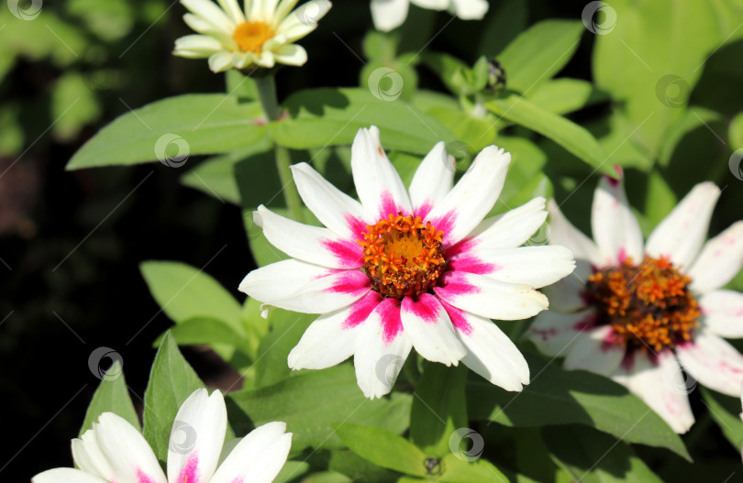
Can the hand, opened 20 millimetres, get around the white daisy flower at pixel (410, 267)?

no

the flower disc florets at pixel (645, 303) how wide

Best guess: 18 millimetres.

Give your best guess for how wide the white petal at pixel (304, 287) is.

The white petal at pixel (304, 287): about 8 millimetres.

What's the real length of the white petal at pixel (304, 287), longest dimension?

I'd guess 20 millimetres.

